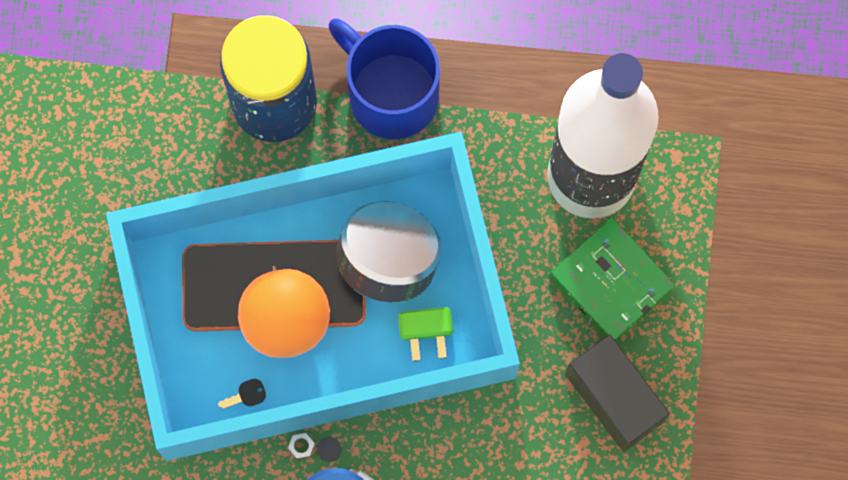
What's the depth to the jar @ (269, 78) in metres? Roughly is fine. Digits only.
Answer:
1.8
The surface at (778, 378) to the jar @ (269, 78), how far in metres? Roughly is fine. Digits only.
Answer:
0.5
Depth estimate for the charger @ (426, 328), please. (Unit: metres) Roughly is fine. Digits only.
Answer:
1.9
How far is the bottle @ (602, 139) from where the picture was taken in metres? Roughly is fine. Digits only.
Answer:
1.7
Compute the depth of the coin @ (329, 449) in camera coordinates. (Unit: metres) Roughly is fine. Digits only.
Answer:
1.9
